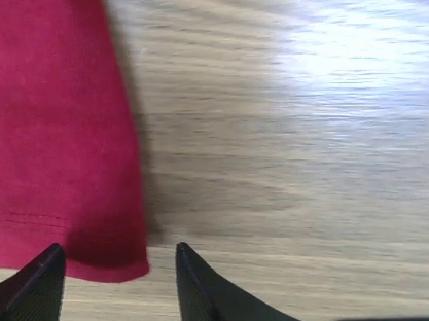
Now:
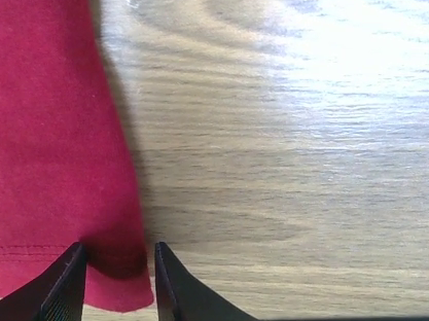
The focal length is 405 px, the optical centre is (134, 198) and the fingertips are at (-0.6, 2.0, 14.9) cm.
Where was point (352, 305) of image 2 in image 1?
[349, 278]
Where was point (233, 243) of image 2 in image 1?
[231, 212]
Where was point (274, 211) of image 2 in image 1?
[274, 180]
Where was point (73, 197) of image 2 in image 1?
[72, 160]
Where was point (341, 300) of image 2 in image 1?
[337, 274]
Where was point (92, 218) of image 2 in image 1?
[90, 184]
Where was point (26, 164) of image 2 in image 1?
[26, 125]
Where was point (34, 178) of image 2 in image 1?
[34, 140]
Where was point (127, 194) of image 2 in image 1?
[127, 160]
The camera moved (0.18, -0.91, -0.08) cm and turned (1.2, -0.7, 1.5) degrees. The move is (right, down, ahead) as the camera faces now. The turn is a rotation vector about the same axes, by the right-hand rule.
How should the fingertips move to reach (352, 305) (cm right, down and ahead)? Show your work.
In image 1: (349, 278)
Lens distortion: small
With the camera's turn undone = (349, 278) rotated by (-1.2, 0.7, -1.5) degrees = (358, 282)
Parallax in y = 282 - 305 = -23 px
Pixels from centre = 282 - 198 = 84 px
Depth = (focal length · move down - pixels from centre · move ahead) / parallax = (405 · (-0.91) - 84 · (-0.08)) / (-23) = (-368.55 - (-6.72)) / (-23) = -361.83 / (-23) = 15.7 cm
Right of the camera = (x - centre x) · depth / focal length = (352 - 134) · 15.7 / 405 = 8.5 cm
Down from the camera = (y - centre y) · depth / focal length = (305 - 198) · 15.7 / 405 = 4.1 cm
From the fingertips = (right, down, depth) - fingertips = (8.5, 4.1, 15.7) - (-0.6, 2.0, 14.9) = (9.1, 2.1, 0.8) cm
Between the fingers? no
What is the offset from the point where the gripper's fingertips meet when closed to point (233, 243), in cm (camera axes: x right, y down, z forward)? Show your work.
In image 1: (231, 212)
Lens distortion: small
With the camera's turn undone = (231, 212) rotated by (-1.2, 0.7, -1.5) degrees = (237, 218)
Parallax in y = 218 - 243 = -25 px
Pixels from centre = 218 - 198 = 20 px
Depth = (focal length · move down - pixels from centre · move ahead) / parallax = (405 · (-0.91) - 20 · (-0.08)) / (-25) = (-368.55 - (-1.6)) / (-25) = -366.95 / (-25) = 14.7 cm
Right of the camera = (x - centre x) · depth / focal length = (233 - 134) · 14.7 / 405 = 3.6 cm
Down from the camera = (y - centre y) · depth / focal length = (243 - 198) · 14.7 / 405 = 1.6 cm
From the fingertips = (right, down, depth) - fingertips = (3.6, 1.6, 14.7) - (-0.6, 2.0, 14.9) = (4.2, -0.4, -0.2) cm
Between the fingers? maybe
